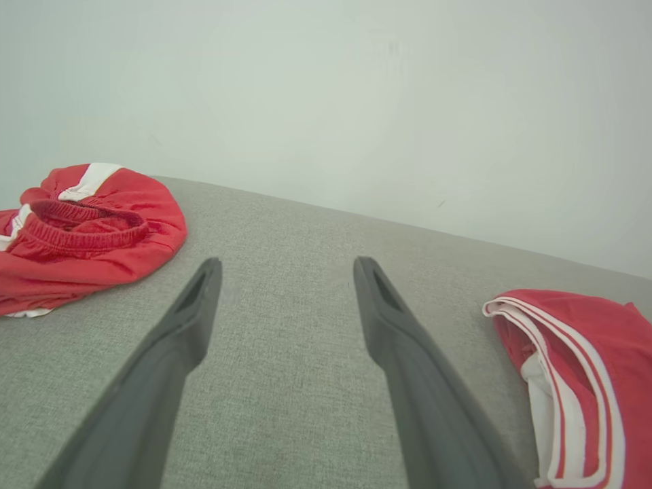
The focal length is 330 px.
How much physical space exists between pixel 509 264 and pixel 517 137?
301mm

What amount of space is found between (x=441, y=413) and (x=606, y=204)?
0.838 metres

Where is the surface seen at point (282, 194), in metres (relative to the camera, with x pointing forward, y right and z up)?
(0.671, -0.088, 0.102)

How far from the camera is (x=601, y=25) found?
0.566 meters

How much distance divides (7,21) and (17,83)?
103 millimetres

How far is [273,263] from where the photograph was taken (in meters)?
0.321

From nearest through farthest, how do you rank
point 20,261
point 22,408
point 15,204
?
point 22,408, point 20,261, point 15,204

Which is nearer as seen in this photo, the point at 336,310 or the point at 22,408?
the point at 22,408

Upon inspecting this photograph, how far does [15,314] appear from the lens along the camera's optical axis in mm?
201

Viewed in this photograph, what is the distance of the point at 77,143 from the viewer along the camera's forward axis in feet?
1.986

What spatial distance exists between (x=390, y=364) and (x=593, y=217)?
2.711ft

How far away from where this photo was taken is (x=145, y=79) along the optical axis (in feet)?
1.854

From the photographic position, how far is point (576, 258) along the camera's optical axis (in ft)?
2.475

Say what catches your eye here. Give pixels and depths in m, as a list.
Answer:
- jersey [610, 367]: 0.250 m
- shorts [53, 252]: 0.224 m

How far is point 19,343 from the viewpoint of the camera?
0.190m

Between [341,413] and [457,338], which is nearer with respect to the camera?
[341,413]

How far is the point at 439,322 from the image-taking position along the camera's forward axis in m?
0.304

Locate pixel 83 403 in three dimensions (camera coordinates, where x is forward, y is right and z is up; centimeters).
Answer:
(17.3, -14.4, -9.5)
